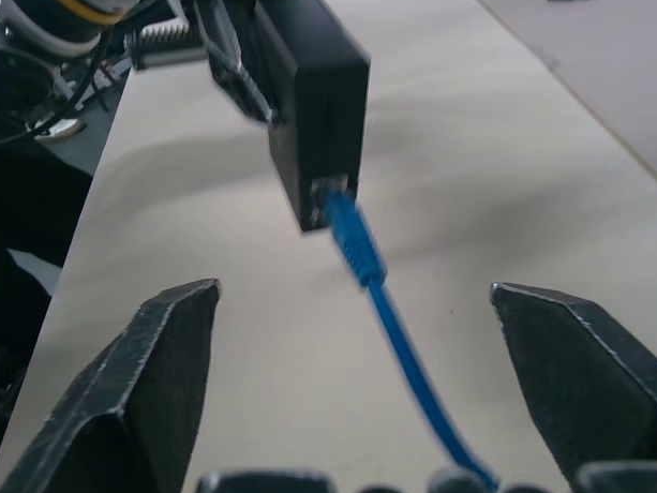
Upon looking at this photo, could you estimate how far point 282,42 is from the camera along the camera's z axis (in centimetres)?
11.6

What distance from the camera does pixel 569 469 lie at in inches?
2.97

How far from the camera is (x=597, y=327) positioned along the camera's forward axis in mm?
70

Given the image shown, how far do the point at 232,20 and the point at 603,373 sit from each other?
0.132m

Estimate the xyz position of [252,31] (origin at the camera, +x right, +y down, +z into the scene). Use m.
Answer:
(-0.024, -0.067, 0.131)

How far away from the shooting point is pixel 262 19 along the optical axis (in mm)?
126

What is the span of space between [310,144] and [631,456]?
10.1cm

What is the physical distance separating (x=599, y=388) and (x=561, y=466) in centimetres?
2.1

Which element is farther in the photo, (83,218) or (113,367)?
(83,218)

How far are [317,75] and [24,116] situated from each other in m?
0.278

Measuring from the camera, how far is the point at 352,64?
4.44 inches

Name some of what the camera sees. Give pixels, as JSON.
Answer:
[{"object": "blue Ethernet cable", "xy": [404, 349]}]

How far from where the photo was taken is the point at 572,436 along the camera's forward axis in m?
0.075

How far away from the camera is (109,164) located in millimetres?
390

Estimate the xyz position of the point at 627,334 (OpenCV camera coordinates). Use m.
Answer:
(0.049, 0.015, 0.070)

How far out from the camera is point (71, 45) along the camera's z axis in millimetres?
255

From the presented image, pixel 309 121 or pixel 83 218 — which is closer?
pixel 309 121

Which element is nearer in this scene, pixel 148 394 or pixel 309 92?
pixel 148 394
